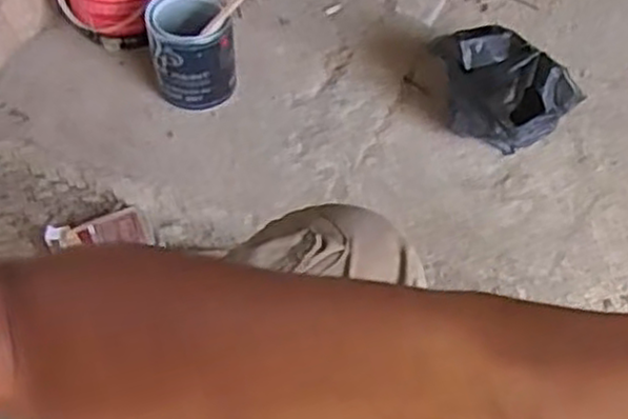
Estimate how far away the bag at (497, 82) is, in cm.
102.9
